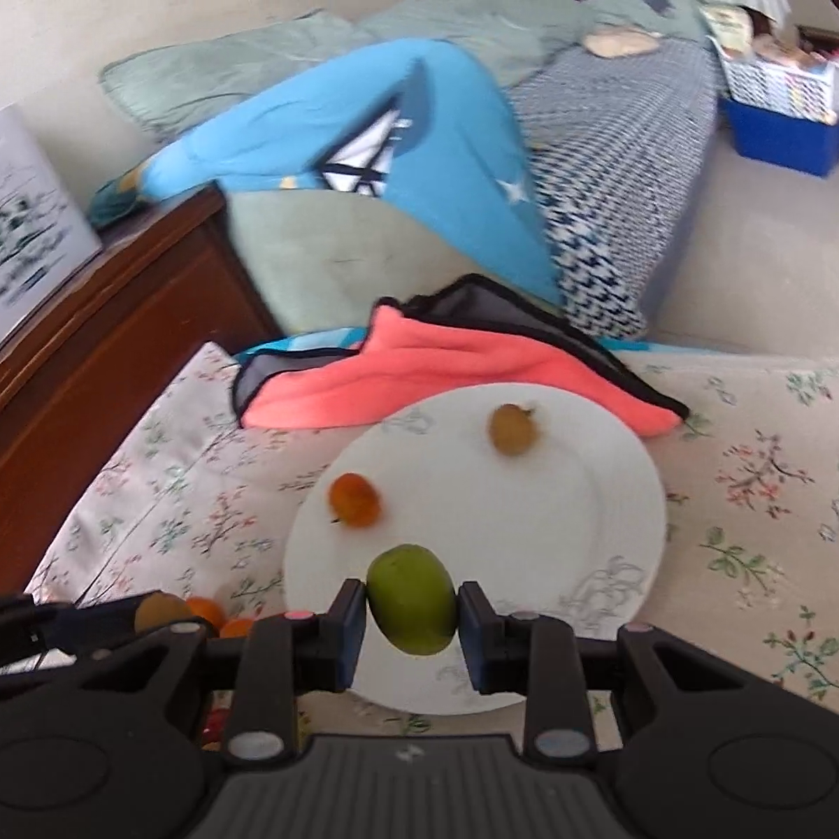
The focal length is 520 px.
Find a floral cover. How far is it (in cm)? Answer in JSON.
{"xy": [800, 490], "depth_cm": 21.5}
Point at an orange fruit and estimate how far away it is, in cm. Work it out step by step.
Pixel: (354, 498)
Edge pixels: (337, 478), (371, 527)
Apparent size = √((371 − 337)² + (527 − 478)²) = 60 px
Real size ≈ 3.3 cm
Distance from the camera = focal length × real size / apparent size = 520 × 3.3 / 60 = 28.6 cm
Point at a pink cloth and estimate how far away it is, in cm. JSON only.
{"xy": [416, 378], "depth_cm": 35.5}
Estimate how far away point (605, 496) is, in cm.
24.9
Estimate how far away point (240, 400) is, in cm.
45.0
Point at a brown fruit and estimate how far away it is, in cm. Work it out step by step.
Pixel: (512, 428)
Edge pixels: (505, 404), (520, 455)
Apparent size = √((520 − 505)² + (455 − 404)²) = 53 px
Real size ≈ 3.0 cm
Distance from the camera = focal length × real size / apparent size = 520 × 3.0 / 53 = 29.4 cm
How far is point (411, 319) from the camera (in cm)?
35.0
